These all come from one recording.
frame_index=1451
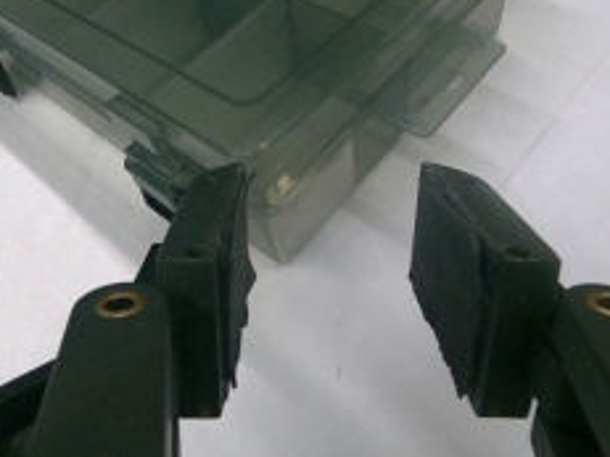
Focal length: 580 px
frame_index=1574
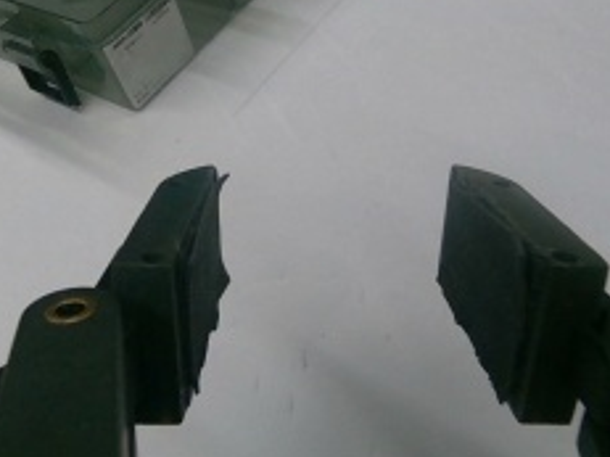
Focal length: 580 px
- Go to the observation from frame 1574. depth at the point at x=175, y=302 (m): 0.074
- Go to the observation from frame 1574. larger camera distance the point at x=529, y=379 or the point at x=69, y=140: point at x=69, y=140
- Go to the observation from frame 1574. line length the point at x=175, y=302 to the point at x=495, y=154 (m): 0.128
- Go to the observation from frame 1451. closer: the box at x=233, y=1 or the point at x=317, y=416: point at x=317, y=416
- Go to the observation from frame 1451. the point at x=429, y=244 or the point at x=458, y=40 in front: point at x=429, y=244
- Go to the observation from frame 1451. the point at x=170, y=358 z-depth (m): 0.064
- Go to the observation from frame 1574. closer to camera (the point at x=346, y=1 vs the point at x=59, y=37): point at x=59, y=37
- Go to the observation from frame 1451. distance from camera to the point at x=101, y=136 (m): 0.209
